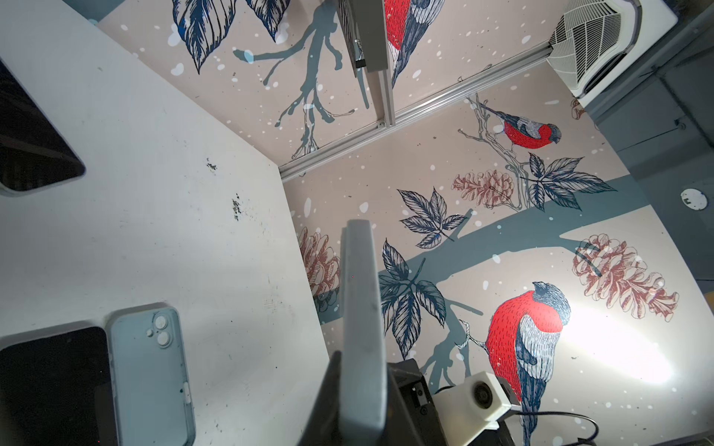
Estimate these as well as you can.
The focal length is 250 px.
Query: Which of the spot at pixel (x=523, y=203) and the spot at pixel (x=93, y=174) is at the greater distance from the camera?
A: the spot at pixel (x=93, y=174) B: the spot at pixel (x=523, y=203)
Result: B
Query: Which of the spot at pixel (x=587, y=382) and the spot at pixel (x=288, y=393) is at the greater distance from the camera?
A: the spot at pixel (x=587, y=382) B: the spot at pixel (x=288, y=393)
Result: A
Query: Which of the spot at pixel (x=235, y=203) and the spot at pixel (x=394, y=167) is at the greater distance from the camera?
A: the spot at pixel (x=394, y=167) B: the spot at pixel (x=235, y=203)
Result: A
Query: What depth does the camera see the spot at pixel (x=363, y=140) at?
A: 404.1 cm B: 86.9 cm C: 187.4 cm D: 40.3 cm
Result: B
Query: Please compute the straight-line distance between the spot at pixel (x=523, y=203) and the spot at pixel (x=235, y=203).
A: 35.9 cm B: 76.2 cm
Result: B
